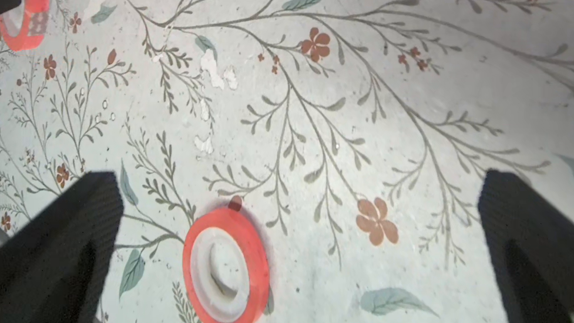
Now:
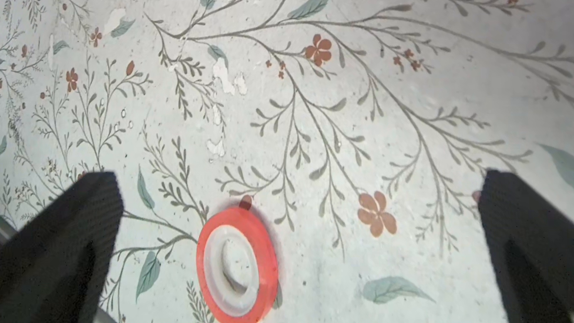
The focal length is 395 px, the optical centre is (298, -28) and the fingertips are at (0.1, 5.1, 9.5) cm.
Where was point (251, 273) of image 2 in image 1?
[241, 277]
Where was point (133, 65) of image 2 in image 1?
[114, 53]
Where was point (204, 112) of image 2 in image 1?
[191, 107]
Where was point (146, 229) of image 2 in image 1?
[130, 226]
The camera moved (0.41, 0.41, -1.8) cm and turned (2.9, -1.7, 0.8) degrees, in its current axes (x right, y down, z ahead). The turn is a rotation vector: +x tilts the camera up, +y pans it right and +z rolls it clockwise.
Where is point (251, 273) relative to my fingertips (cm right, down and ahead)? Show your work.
Same point in image 1: (241, 277)
Lens distortion: small
Corrected for the turn = (241, 277) rotated by (-2.9, 1.7, -0.8) degrees = (255, 310)
Disparity in y = 310 - 273 = 37 px
Pixels from centre = 310 - (-28) = 338 px
Depth = (focal length · move down - pixels from centre · move ahead) / disparity = (395 · 0.41 - 338 · (-1.8)) / 37 = (161.95 - (-608.4)) / 37 = 770.35 / 37 = 20.8 cm
Right of the camera ≈ -2.5 cm
Down from the camera ≈ 14.8 cm
From the fingertips = (right, down, depth) - fingertips = (-2.5, 14.8, 20.8) - (0.1, 5.1, 9.5) = (-2.6, 9.7, 11.3) cm
Between the fingers? no
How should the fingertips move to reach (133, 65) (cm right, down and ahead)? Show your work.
Same point in image 1: (114, 53)
Lens distortion: small, but non-square pixels can throw off triangulation
Depth by eye ≈ 29.8 cm
Right of the camera ≈ -12.5 cm
Down from the camera ≈ 6.5 cm
From the fingertips = (right, down, depth) - fingertips = (-12.5, 6.5, 29.8) - (0.1, 5.1, 9.5) = (-12.6, 1.4, 20.3) cm
Between the fingers? no
